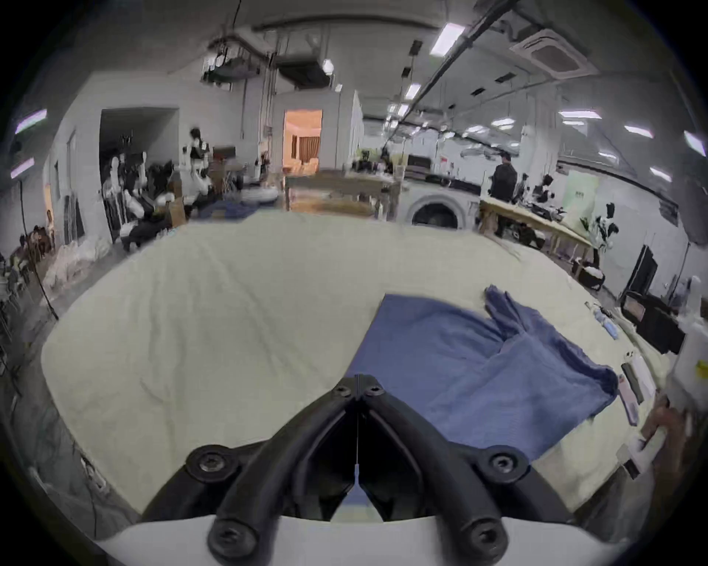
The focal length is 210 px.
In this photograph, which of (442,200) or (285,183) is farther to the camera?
(285,183)

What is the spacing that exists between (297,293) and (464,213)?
137.5 cm

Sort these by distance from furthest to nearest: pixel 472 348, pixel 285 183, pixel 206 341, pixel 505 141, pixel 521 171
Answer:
pixel 505 141 > pixel 521 171 > pixel 285 183 > pixel 472 348 > pixel 206 341

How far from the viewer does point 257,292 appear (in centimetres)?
39.4

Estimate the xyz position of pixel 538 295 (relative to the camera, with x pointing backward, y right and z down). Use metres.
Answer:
(-0.510, 0.600, 0.038)

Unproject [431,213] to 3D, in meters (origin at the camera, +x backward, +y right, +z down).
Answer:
(-1.358, 0.542, -0.494)

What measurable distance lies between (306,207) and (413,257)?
4.305ft

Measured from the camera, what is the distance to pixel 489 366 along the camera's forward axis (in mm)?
291

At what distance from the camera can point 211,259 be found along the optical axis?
0.484m

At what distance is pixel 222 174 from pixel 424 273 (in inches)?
181.58

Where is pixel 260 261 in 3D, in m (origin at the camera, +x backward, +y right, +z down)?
(-0.504, -0.241, -0.056)

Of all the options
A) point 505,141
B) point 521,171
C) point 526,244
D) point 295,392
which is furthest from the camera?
point 505,141

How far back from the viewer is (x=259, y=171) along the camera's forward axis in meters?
2.992

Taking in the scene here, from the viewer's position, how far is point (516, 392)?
0.243 meters

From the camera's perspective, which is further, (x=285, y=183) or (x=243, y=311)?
(x=285, y=183)

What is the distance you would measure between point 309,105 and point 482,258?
6439 millimetres

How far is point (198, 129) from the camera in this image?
6.876ft

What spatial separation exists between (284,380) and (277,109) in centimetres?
697.6

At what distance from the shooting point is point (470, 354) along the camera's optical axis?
31.4 centimetres

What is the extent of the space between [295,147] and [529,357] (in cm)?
688.1

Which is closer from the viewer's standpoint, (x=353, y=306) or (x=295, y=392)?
(x=295, y=392)

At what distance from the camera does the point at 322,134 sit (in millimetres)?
4943

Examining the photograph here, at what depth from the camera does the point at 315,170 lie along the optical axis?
1502 millimetres
